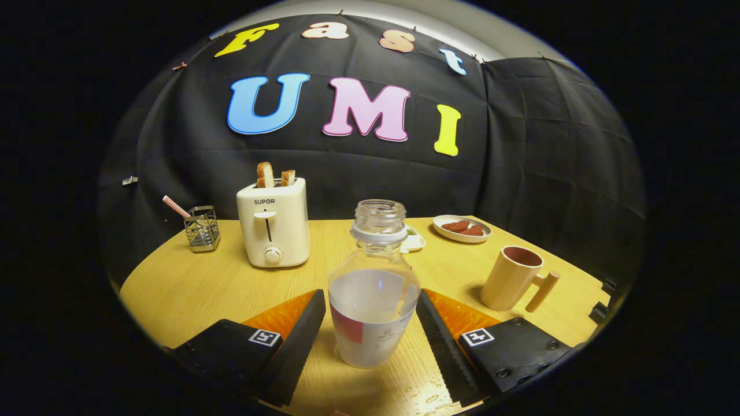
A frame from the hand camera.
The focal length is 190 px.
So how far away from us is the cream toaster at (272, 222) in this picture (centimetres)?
27.5 cm
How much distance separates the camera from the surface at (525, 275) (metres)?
0.188 m
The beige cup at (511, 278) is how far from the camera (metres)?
0.200 m
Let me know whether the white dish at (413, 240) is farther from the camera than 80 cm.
No
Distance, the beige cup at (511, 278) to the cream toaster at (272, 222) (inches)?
14.8 in
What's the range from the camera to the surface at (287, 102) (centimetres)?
49.2 cm
